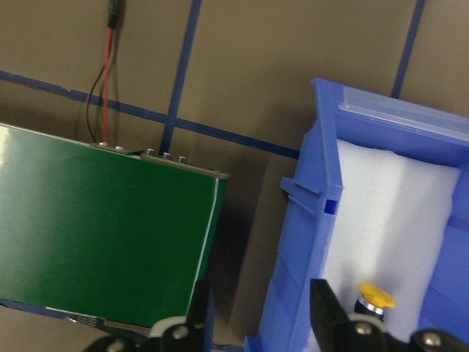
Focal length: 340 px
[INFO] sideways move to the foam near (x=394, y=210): Right 6.3 inches
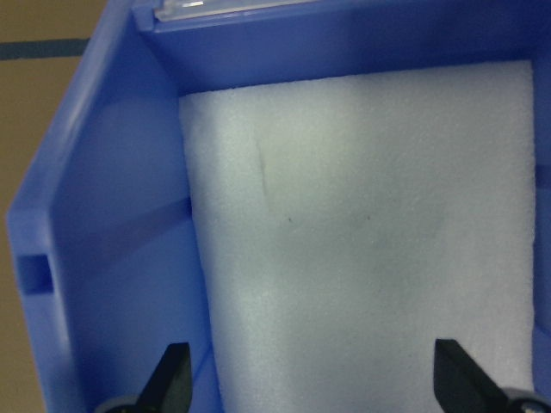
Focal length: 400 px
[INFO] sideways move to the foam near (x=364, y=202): Right 1.3 inches
